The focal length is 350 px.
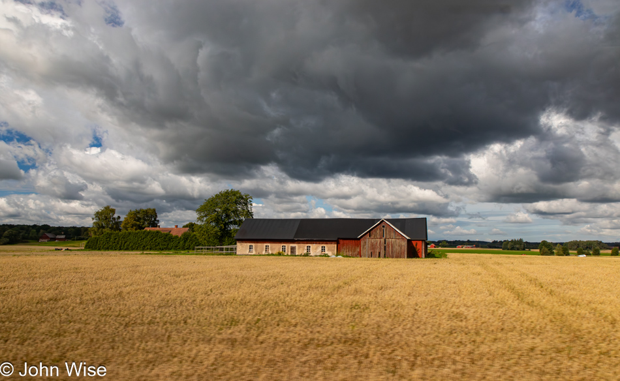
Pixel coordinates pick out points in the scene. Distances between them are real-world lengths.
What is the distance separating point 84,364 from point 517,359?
11073mm

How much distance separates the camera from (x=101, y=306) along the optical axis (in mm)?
15094

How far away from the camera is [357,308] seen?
15.2m

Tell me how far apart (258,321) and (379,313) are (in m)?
4.97

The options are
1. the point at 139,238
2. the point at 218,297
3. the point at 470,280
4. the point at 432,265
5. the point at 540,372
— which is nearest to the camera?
the point at 540,372

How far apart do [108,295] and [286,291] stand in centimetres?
913

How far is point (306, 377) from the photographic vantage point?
7746 mm

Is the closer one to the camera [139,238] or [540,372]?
[540,372]

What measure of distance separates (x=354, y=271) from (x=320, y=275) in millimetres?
5105

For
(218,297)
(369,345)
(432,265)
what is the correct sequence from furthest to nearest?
1. (432,265)
2. (218,297)
3. (369,345)

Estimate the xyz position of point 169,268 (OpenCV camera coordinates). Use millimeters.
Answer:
(-13392, 7426, 32938)

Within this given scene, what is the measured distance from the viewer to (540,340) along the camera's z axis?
10969 millimetres

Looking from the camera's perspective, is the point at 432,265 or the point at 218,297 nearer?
the point at 218,297

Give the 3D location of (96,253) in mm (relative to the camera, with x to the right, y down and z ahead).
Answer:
(-38212, 11259, 61844)

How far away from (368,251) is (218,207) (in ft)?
112

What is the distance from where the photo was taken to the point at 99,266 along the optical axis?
3394 cm

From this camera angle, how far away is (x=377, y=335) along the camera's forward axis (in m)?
11.2

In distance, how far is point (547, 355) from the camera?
31.4 ft

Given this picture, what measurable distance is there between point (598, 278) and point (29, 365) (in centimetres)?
3806

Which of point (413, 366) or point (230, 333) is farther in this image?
point (230, 333)

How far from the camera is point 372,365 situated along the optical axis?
28.2 ft

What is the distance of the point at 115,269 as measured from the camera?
1220 inches

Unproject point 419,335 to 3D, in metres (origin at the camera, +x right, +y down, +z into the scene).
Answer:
(3.58, 4.73, 11.27)
